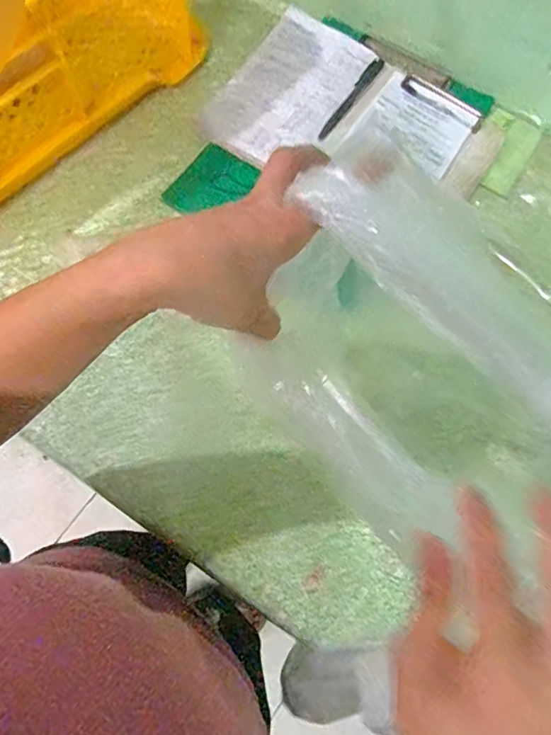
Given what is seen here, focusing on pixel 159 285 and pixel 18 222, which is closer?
pixel 159 285

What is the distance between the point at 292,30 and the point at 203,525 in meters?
0.55

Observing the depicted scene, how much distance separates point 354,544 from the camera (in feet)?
1.38

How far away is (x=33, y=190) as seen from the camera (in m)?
0.52

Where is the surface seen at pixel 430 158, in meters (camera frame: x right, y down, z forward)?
(0.163, -0.220, 0.543)

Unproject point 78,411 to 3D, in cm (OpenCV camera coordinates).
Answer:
(-16.9, 3.7, 44.3)

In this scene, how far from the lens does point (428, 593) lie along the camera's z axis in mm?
226

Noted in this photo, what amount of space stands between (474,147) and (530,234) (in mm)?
114

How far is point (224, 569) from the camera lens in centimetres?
40.9

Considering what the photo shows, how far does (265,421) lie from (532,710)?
0.29 metres

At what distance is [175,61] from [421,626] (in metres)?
0.56

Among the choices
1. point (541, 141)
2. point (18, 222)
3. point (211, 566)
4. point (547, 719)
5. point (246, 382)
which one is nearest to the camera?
point (547, 719)

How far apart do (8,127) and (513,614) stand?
53.8 centimetres

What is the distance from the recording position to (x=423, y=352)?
44.7cm

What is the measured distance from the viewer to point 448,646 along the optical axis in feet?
0.70

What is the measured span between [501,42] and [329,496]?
538 millimetres

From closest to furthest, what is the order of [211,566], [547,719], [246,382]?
[547,719] → [211,566] → [246,382]

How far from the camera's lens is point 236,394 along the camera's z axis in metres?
0.45

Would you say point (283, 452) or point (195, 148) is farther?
point (195, 148)

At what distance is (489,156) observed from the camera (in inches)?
21.91

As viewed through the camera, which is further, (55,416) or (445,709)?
(55,416)

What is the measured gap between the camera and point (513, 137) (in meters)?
0.57

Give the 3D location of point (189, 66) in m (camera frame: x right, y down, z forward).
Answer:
(-0.095, -0.331, 0.569)
